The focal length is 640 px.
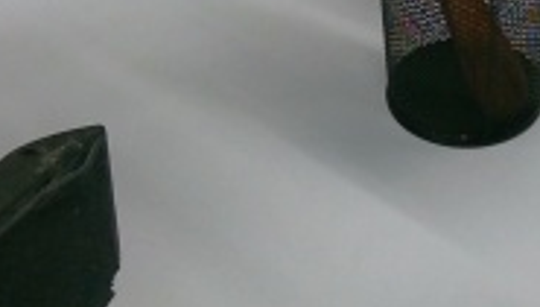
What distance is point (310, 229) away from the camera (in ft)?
0.942

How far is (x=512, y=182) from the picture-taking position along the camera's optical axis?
0.925 feet

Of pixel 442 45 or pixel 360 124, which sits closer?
pixel 442 45

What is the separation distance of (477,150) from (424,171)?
0.094 ft

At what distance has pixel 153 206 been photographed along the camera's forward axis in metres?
0.315

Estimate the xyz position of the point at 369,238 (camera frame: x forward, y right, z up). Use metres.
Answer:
(0.277, 0.044, -0.037)

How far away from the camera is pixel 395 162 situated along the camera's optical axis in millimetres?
305

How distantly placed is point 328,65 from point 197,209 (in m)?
0.117

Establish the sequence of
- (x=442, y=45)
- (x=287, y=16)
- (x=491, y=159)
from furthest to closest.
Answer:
(x=287, y=16), (x=491, y=159), (x=442, y=45)

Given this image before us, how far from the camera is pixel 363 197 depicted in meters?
0.293

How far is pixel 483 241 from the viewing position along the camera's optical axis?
264 mm

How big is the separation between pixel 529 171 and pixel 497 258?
0.052 meters

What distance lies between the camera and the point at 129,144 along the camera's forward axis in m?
0.350

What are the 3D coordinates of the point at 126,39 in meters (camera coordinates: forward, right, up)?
(0.422, -0.091, 0.074)

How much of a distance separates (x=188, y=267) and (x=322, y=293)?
0.062 meters

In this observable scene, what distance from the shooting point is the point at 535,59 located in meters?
0.279

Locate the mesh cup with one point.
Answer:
(468, 10)

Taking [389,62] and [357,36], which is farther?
[357,36]
